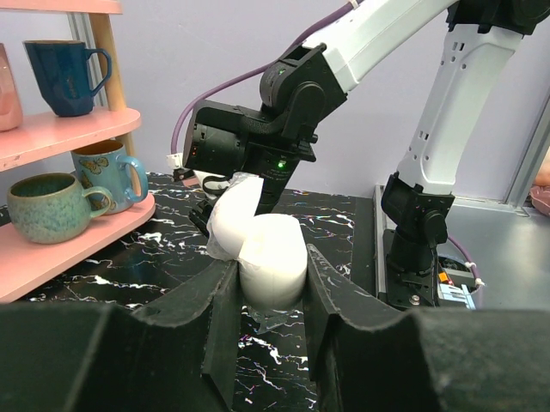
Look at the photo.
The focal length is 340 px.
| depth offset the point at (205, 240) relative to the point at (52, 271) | 4.7 inches |
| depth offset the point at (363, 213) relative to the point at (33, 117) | 5.7 inches |
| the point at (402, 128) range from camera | 28.4 inches |
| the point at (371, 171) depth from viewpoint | 30.8 inches |
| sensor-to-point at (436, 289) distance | 18.8 inches |
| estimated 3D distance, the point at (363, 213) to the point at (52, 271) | 21.6 inches |
